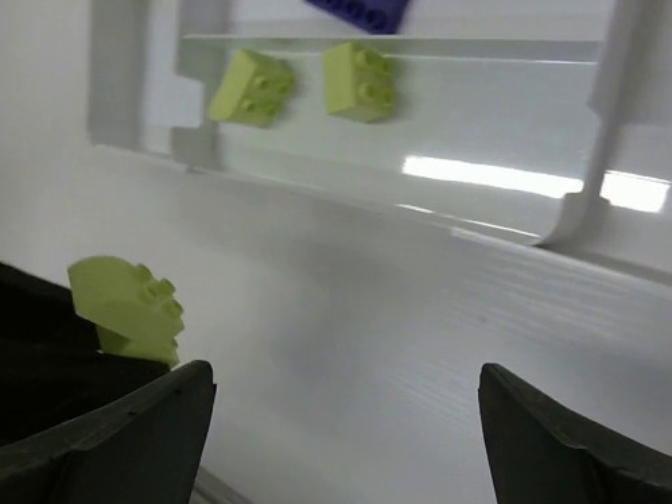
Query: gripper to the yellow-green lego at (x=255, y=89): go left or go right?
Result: left
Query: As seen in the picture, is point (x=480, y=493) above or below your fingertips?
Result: below
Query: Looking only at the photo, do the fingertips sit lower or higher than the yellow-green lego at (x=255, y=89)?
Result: lower
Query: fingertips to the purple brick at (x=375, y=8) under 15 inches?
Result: yes
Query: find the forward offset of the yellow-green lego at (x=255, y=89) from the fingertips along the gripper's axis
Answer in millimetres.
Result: 211 millimetres
